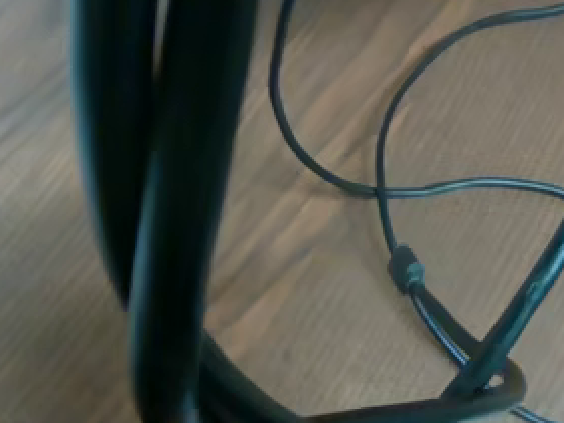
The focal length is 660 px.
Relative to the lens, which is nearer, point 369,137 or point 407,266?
point 407,266

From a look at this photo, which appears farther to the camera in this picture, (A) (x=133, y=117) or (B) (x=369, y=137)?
(B) (x=369, y=137)

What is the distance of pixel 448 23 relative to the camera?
1.319 feet

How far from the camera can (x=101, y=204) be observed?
7.1cm

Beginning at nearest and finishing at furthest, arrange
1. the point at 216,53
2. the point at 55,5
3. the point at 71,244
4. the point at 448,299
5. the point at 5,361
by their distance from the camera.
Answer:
the point at 216,53 → the point at 448,299 → the point at 5,361 → the point at 71,244 → the point at 55,5

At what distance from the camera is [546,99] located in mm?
368

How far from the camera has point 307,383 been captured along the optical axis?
1.039 feet

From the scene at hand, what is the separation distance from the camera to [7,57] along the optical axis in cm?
44.3

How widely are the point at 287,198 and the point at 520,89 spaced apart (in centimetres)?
14.7

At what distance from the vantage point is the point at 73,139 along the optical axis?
16.10 inches

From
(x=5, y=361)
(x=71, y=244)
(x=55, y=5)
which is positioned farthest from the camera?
(x=55, y=5)

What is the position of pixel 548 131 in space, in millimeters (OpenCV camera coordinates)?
(147, -43, 359)

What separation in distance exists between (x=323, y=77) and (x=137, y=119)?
34.0 centimetres

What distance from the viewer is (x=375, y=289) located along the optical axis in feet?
1.09

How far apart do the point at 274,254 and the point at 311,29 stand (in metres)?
0.15

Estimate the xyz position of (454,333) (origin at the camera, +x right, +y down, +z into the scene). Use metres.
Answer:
(0.085, 0.060, 0.317)

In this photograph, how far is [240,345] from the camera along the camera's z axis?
33.0 cm

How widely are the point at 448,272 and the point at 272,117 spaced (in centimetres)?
13.8

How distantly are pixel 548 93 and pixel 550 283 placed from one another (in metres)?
0.12

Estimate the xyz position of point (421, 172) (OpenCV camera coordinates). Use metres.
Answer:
(0.077, -0.021, 0.359)

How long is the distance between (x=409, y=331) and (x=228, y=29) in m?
0.28

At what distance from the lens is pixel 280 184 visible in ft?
1.21

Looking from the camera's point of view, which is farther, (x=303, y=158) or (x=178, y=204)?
(x=303, y=158)
